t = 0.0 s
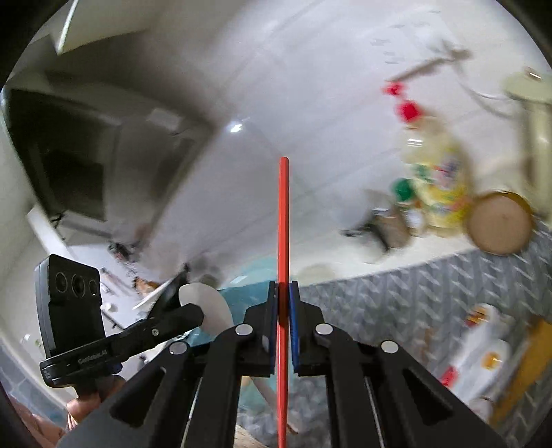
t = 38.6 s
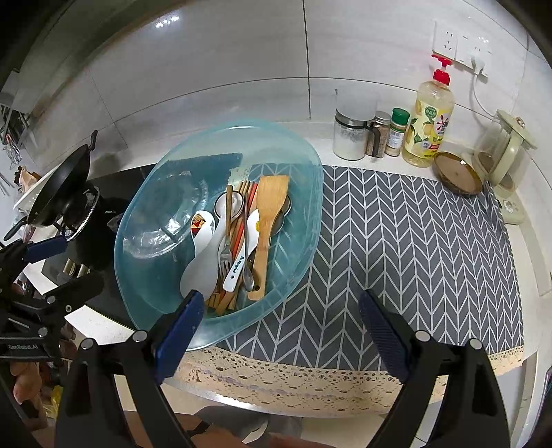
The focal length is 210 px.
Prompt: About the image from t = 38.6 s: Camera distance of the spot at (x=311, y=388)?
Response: About 0.208 metres.

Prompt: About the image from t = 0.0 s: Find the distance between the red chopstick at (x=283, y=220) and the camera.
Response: About 0.145 metres.

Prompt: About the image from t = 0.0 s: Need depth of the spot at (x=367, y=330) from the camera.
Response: About 0.291 metres.

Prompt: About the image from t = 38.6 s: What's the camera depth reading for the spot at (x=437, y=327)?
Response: About 0.225 metres.

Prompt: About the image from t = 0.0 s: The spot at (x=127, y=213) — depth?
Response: About 0.651 metres.

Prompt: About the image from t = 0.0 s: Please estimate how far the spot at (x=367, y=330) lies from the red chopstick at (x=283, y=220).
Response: About 0.254 metres.

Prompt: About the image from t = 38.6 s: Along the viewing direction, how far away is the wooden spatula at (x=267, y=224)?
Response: About 0.303 metres.

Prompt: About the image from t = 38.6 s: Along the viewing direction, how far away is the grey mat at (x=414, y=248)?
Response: About 0.294 metres.

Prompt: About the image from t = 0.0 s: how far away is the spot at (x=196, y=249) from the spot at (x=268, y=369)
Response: About 0.859 metres.

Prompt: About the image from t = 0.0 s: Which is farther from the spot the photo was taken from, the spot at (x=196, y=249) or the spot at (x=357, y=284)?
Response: The spot at (x=196, y=249).

